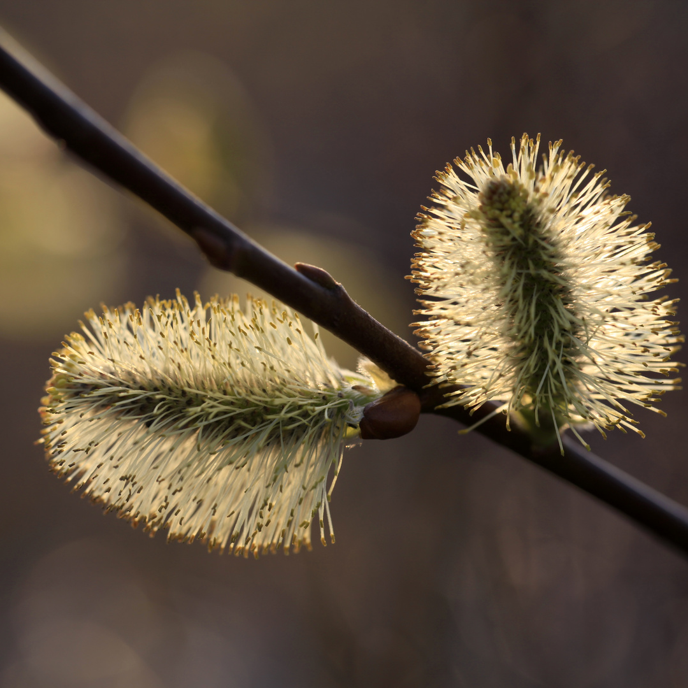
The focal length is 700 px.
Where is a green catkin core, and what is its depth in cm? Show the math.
Location: (532, 298)
Edge pixels: (506, 178), (559, 420)
Size in pixels = √((559 − 506)² + (420 − 178)²) = 248 px
Real size ≈ 2.3 cm
Distance = focal length × real size / size in pixels = 700 × 2.3 / 248 = 6.5 cm
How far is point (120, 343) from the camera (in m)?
0.07
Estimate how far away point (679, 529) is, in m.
0.08
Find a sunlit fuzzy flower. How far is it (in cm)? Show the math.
Location: (204, 420)
Edge pixels: (50, 389), (343, 448)
Size in pixels = √((343 − 50)² + (448 − 389)²) = 299 px
Real size ≈ 3.1 cm
Distance = focal length × real size / size in pixels = 700 × 3.1 / 299 = 7.3 cm
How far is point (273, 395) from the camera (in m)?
0.07
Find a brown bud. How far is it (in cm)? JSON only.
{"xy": [391, 415], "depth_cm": 6.4}
